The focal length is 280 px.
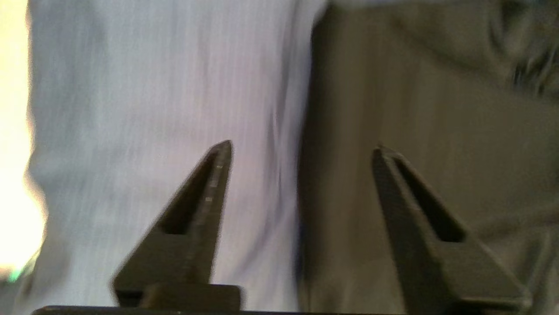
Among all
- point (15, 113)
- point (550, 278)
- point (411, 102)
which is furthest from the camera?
point (550, 278)

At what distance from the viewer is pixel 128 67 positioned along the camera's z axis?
0.21 meters

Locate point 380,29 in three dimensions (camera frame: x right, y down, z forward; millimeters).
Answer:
(96, -124, 265)

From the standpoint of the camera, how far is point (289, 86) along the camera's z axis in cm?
25.3

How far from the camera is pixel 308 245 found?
288mm

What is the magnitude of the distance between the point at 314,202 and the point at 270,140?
0.254 ft

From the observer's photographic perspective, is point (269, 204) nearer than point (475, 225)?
Yes

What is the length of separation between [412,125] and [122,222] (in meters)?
0.30

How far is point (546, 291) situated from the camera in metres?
0.44

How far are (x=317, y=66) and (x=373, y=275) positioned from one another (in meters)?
0.25

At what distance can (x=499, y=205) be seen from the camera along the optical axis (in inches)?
14.66

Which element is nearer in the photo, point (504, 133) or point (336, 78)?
point (336, 78)

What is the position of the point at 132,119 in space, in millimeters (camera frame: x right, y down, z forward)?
(-114, -33, 221)

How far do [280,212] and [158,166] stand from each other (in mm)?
117

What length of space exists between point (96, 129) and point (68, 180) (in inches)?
1.79

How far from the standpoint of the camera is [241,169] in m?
0.25

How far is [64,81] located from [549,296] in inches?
26.88

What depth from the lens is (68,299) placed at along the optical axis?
0.765 ft

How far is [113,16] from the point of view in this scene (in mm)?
206

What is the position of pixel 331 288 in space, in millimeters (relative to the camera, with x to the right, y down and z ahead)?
(60, 144, 320)

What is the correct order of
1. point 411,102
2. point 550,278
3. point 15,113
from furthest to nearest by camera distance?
point 550,278
point 411,102
point 15,113

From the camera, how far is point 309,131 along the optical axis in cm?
26.6

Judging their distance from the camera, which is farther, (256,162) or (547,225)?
(547,225)
